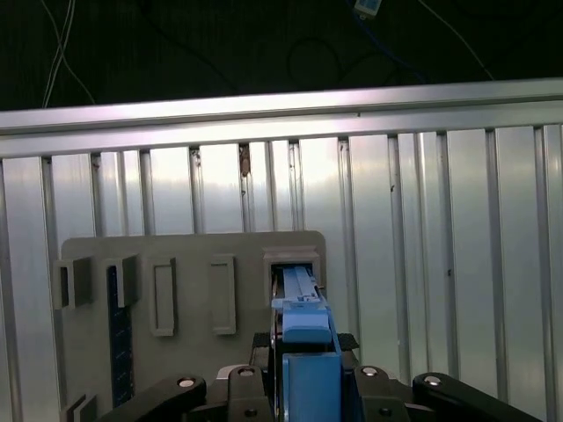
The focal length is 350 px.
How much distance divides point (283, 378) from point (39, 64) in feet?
4.484

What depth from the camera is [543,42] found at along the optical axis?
1.113 metres

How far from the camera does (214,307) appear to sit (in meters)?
0.264

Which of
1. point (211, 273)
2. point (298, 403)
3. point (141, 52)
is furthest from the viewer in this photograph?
point (141, 52)

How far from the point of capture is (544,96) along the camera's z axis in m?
0.276

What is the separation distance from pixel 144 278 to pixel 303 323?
0.179 m

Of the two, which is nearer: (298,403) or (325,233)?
(298,403)

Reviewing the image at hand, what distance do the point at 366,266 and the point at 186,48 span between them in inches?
42.00

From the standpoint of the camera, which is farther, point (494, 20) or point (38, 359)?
point (494, 20)

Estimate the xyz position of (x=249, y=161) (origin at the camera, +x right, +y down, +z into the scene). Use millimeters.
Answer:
(-24, -43, 282)

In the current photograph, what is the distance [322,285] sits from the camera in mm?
275

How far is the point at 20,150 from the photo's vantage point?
27.8cm

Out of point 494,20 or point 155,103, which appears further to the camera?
point 494,20

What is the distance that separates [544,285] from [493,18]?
117.6cm

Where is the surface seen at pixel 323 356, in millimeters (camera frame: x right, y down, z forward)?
(15, 50, 123)

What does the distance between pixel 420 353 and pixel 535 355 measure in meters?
0.094

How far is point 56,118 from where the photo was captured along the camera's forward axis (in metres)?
0.276

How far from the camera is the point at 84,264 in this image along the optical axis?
26.5 cm

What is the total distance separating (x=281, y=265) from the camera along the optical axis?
0.238 meters

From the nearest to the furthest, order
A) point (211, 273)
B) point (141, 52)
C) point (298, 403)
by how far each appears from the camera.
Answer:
point (298, 403)
point (211, 273)
point (141, 52)

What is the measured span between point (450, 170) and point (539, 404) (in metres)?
0.204

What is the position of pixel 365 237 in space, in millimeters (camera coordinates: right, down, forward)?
(69, 18, 281)

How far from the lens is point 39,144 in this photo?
279 mm
